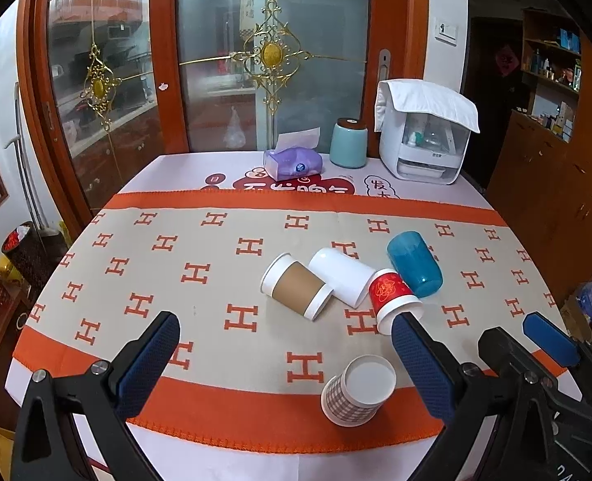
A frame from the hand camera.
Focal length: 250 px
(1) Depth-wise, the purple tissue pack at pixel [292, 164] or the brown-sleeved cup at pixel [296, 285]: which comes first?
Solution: the brown-sleeved cup
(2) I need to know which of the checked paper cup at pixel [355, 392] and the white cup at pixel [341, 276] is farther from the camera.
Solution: the white cup
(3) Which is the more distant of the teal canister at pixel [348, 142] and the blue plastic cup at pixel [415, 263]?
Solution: the teal canister
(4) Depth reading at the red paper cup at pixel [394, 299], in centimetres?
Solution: 30.2 cm
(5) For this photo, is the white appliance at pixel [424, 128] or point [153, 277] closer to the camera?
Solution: point [153, 277]
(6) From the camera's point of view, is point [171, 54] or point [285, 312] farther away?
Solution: point [171, 54]
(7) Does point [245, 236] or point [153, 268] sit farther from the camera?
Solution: point [245, 236]
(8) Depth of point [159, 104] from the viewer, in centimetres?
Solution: 66.5 cm
